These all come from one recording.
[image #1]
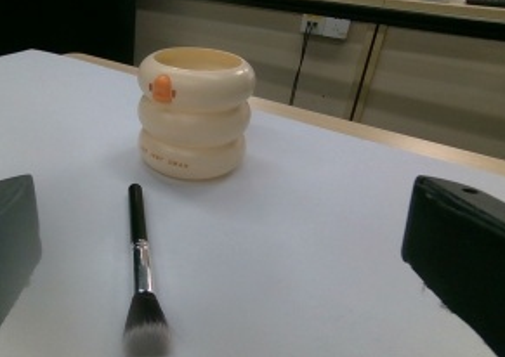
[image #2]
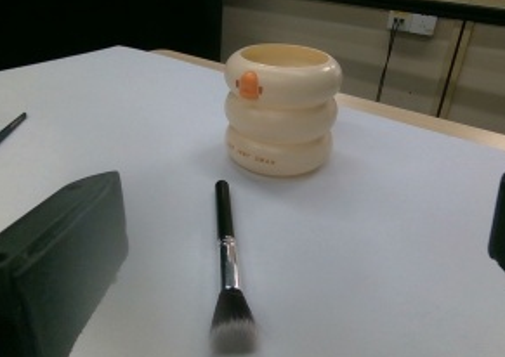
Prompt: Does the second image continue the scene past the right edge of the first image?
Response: no

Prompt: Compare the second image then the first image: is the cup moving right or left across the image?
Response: left

